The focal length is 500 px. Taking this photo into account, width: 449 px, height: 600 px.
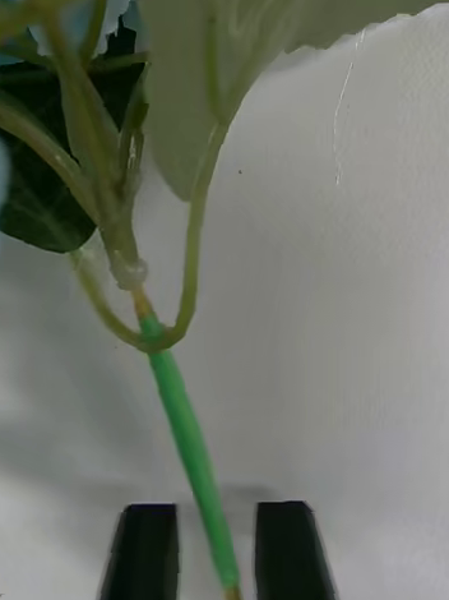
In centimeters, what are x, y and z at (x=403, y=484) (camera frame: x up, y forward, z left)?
(-3.7, 10.3, -3.6)

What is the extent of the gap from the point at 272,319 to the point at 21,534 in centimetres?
7.8

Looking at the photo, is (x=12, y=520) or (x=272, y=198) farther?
(x=12, y=520)

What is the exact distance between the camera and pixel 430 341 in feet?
0.318

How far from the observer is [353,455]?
0.339 ft

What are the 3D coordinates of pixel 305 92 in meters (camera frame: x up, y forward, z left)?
(0.038, 0.091, -0.015)

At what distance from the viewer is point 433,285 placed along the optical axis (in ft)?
0.311

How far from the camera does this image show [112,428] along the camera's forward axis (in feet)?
0.358

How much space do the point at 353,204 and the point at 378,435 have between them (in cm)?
4.6

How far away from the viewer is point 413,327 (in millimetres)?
97

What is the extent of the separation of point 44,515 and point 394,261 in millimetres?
95

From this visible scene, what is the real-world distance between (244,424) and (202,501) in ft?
0.065

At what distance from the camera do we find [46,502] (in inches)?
4.53

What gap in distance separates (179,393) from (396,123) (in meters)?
0.067

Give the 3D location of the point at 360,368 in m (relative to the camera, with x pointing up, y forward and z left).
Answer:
(-0.013, 0.100, -0.026)

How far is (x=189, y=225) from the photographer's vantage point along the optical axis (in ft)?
0.324

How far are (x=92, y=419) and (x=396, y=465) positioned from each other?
2.50 inches

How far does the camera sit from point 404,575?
0.107 meters

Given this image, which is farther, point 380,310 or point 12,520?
point 12,520

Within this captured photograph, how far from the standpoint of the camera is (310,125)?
0.092 m
